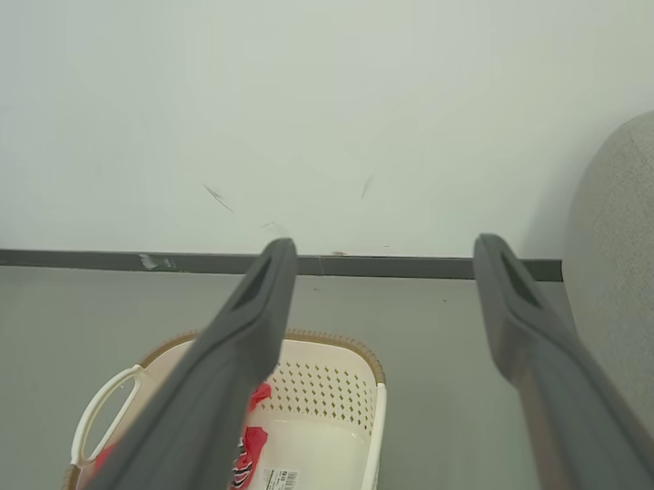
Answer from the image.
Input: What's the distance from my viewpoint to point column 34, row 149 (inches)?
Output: About 31.2 in.
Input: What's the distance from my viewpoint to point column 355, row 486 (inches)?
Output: About 20.4 in.
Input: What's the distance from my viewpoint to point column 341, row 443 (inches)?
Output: About 22.2 in.
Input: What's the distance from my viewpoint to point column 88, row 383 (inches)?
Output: About 28.7 in.
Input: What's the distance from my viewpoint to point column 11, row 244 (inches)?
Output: About 39.3 in.
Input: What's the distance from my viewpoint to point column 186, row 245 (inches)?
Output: About 34.0 in.
